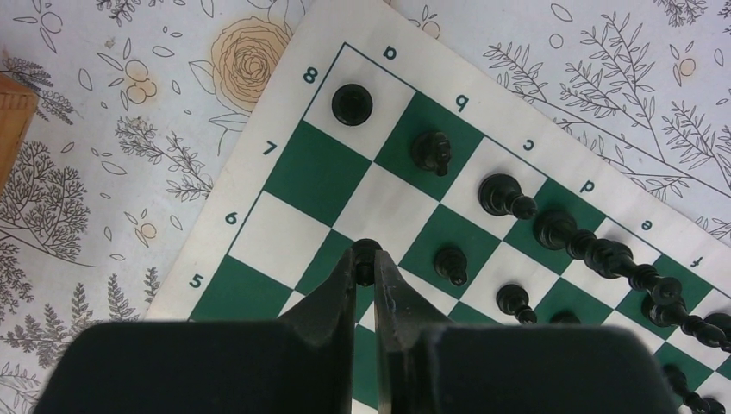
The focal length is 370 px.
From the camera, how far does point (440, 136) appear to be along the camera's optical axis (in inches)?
6.21

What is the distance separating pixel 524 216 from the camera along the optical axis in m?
0.146

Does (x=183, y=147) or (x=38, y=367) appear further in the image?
(x=38, y=367)

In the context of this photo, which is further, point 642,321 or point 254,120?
point 642,321

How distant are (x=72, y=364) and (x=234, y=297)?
160mm

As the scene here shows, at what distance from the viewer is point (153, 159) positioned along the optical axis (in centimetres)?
16.9

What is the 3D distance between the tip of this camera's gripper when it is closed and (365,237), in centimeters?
3.0

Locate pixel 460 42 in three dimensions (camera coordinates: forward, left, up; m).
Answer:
(0.160, -0.040, 0.073)

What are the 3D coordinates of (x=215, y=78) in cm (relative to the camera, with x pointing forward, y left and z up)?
(16.1, 6.6, 5.8)

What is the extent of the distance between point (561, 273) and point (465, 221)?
0.058 metres

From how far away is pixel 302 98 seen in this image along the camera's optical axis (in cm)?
16.2

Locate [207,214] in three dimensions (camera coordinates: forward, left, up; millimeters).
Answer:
(174, 76, -1)

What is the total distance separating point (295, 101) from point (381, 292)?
0.335ft

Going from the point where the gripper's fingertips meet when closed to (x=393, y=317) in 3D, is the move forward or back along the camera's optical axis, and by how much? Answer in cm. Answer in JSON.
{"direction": "back", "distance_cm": 6.9}

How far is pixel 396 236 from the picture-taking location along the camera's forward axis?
0.179m

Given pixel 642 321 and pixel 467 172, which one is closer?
pixel 467 172

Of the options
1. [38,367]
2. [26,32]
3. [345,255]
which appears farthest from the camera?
[38,367]

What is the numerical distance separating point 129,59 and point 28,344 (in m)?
0.155

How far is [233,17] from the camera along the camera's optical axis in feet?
0.509

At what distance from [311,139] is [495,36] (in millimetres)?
91

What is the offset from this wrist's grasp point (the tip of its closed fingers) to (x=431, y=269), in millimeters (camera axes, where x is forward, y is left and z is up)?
(35, -32, -10)

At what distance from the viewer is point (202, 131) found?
0.545 feet

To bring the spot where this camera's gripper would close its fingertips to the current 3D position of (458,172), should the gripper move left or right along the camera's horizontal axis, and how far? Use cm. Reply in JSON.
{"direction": "right", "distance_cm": 4.2}

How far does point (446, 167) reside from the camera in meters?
0.156

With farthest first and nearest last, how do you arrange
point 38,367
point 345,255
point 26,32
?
point 38,367
point 26,32
point 345,255

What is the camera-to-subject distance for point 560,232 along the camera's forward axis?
169mm

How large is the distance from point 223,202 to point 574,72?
0.169 meters
